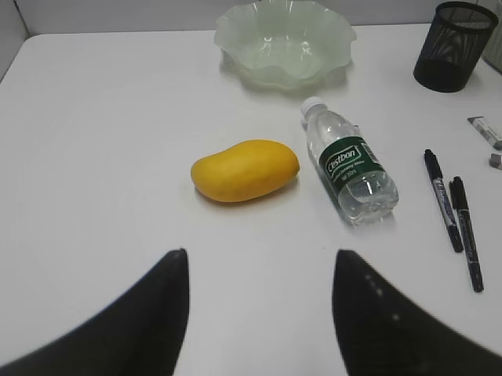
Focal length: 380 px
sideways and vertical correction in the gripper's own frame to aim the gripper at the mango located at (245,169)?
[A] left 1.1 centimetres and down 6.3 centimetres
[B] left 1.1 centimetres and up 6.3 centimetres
[A] left 1.1 centimetres and down 6.3 centimetres

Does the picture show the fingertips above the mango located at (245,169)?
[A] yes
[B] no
[B] no

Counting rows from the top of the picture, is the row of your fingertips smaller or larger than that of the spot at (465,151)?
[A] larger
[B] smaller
[A] larger

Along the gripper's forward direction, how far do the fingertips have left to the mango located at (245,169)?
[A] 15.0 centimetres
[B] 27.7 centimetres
[B] 27.7 centimetres

